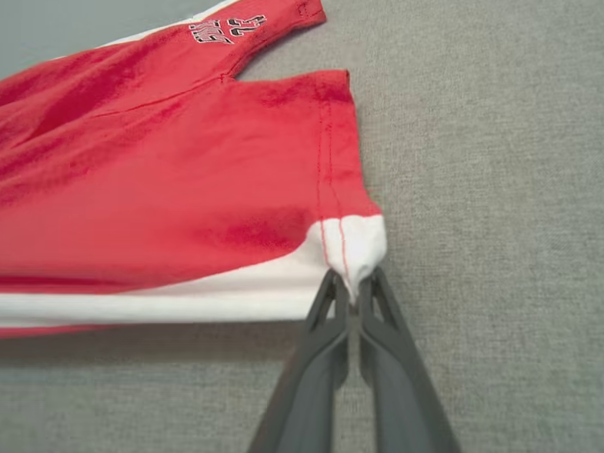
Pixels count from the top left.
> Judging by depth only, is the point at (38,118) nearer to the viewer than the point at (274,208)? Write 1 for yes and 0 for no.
0
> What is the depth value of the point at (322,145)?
18.6 cm
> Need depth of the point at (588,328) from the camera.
11.0 cm
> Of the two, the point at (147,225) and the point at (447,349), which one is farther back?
the point at (147,225)
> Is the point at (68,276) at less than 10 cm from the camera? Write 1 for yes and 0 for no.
0
